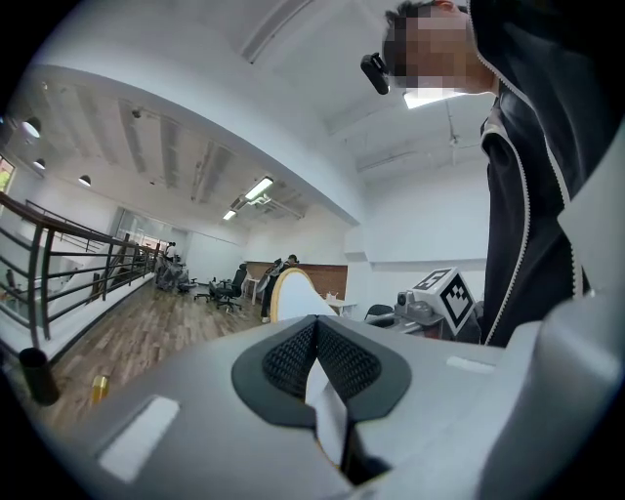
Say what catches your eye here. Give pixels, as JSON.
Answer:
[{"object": "white slipper", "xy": [294, 294]}]

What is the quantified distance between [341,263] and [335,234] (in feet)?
2.132

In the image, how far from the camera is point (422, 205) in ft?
6.622

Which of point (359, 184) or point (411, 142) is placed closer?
point (411, 142)

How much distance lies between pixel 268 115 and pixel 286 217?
3458mm

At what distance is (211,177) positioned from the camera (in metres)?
3.552

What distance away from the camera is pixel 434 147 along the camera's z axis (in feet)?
5.559

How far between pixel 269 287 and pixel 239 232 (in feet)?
13.943

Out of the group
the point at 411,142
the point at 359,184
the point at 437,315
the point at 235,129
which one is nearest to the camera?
the point at 437,315

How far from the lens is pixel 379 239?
2403 millimetres

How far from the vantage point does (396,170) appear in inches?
91.28

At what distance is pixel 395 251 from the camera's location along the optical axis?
217.8 centimetres

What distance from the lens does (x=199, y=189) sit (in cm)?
400.8

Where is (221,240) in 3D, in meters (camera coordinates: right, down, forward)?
(-3.595, -0.170, 5.128)

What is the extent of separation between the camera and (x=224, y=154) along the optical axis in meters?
2.734

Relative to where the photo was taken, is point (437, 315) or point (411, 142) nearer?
point (437, 315)

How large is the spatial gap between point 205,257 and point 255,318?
343.4 cm

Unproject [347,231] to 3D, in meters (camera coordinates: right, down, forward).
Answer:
(0.610, -0.246, 2.686)
